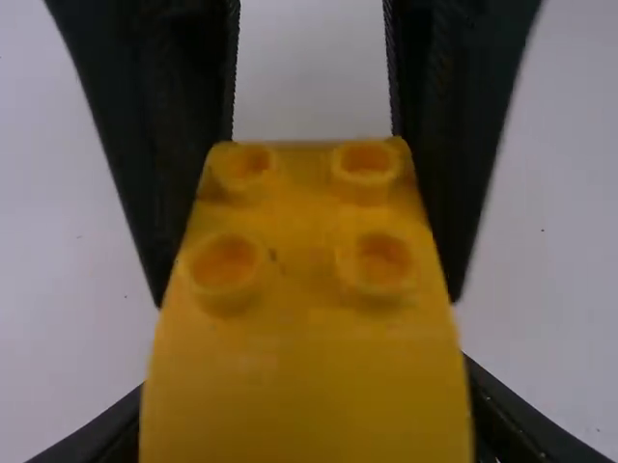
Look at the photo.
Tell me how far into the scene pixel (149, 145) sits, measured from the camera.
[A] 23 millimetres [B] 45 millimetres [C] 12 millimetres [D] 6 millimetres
B
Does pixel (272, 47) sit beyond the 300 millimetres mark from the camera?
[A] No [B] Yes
A
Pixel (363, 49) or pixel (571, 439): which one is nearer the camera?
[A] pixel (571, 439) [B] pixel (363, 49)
A
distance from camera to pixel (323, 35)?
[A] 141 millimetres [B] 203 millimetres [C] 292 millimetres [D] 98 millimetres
B
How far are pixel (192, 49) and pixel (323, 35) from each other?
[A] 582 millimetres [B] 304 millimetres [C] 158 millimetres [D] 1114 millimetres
C
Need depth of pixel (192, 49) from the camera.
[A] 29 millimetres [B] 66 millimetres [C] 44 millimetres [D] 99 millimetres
B
